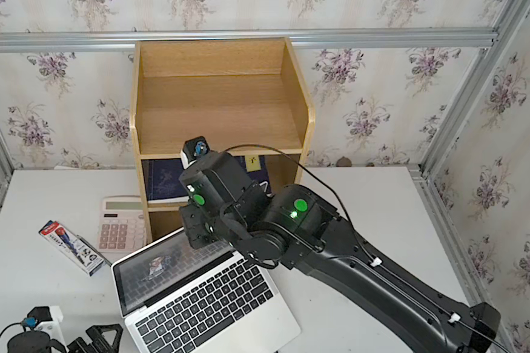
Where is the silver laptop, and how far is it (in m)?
(198, 320), 0.857 m
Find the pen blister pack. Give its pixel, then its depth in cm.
(75, 247), 104.3 cm
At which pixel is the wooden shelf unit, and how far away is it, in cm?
(250, 100), 91.8 cm
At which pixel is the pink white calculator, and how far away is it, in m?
(122, 222), 1.075 m
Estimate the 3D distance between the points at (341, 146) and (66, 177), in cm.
77.5
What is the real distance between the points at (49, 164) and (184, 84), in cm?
51.4
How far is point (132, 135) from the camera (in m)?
0.765
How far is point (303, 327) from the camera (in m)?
0.922
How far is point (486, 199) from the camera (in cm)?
106.1
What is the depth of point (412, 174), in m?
1.241
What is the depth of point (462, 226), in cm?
115.7
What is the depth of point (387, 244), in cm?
107.4
